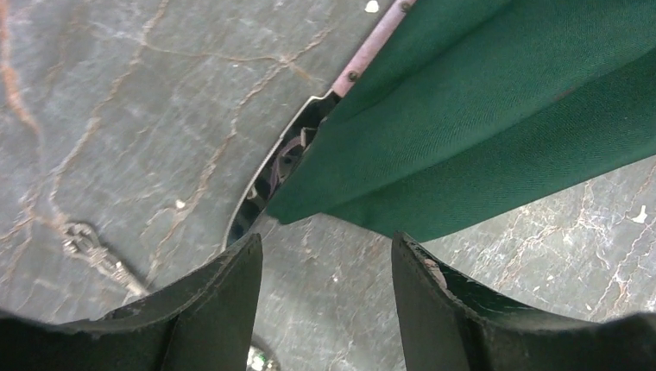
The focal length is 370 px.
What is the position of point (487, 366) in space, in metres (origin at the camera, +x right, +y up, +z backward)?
(0.026, -0.029, -0.059)

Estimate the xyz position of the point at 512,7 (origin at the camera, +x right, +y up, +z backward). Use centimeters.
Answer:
(9.2, 8.9, -18.6)

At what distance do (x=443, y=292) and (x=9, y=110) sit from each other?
0.26 meters

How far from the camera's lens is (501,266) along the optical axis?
226 millimetres

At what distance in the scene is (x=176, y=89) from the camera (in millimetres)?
213

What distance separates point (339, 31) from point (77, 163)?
6.71 inches

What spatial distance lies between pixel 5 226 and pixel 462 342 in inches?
10.53

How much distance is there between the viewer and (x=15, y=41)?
8.28 inches

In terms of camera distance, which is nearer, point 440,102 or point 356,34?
point 440,102

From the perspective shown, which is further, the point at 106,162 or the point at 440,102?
the point at 106,162

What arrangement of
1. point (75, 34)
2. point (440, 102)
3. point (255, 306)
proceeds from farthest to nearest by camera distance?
1. point (75, 34)
2. point (440, 102)
3. point (255, 306)

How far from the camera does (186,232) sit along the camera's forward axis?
0.22m

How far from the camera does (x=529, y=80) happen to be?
0.586 ft

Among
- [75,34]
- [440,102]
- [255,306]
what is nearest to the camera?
[255,306]

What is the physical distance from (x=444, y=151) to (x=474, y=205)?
0.04m

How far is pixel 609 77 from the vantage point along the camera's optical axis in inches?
8.18

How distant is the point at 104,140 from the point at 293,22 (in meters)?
0.13

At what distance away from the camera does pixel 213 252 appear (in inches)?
8.84

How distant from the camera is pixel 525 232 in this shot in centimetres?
22.4

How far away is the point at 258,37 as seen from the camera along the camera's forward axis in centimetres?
21.0

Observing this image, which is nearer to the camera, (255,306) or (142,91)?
(255,306)

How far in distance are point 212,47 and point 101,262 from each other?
0.475ft

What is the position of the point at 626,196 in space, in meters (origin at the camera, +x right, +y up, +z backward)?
(0.179, -0.007, -0.221)
